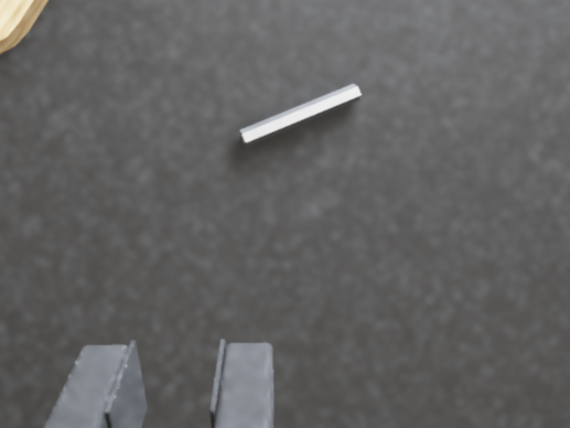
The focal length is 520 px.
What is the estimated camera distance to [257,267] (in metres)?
0.275

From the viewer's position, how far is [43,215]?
0.251 metres

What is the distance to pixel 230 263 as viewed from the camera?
272mm

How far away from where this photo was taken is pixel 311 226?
280 millimetres

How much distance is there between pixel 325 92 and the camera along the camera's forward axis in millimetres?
277

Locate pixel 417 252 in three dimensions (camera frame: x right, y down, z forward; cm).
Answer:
(7.5, 2.2, 29.4)

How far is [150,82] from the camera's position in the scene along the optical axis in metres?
0.257

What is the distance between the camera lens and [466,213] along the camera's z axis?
300mm

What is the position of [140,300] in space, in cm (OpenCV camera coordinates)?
(-7.2, 4.3, 26.4)

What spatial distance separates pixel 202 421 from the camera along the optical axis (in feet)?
0.901

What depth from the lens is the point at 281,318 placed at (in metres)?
0.280

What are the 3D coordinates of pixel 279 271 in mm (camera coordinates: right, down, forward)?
(-3, 31, 278)

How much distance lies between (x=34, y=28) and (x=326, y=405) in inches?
9.53
